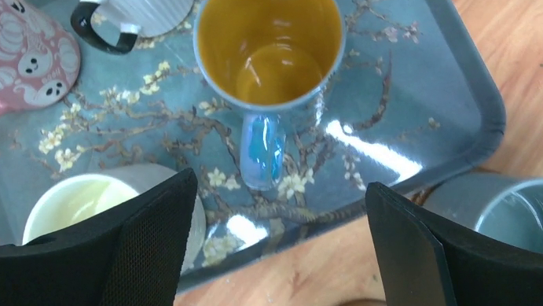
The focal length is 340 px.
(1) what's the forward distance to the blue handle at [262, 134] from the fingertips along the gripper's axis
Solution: 0.040 meters
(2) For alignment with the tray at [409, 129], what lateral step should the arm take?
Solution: right 0.107 meters
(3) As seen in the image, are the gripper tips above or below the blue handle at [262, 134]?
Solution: below
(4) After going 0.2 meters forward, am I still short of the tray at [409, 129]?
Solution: no
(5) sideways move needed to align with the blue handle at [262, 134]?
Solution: left 0.010 meters
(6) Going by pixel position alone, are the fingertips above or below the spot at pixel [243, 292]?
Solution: above
